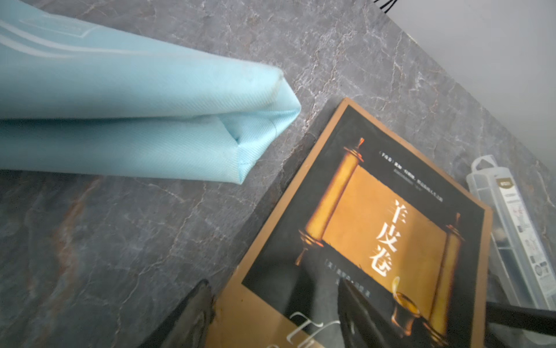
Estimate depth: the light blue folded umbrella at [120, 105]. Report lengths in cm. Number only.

6.4

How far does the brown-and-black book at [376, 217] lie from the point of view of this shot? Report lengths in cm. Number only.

13.1

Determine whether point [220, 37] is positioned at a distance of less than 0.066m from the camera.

no

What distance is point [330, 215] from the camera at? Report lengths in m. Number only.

0.124

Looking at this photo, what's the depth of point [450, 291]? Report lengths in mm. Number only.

127

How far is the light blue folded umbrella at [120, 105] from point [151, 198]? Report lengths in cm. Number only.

6.2

